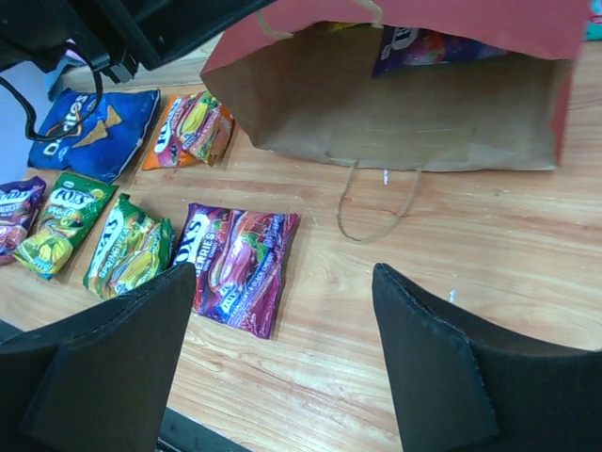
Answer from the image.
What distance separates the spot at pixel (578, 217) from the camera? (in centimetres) 29.7 cm
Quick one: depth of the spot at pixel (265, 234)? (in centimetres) 39.3 cm
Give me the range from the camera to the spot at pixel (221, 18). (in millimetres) 186 mm
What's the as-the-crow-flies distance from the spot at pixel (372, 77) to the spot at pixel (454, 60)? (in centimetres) 9.4 cm
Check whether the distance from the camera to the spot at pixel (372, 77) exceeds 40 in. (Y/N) N
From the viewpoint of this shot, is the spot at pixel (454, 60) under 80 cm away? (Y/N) Y
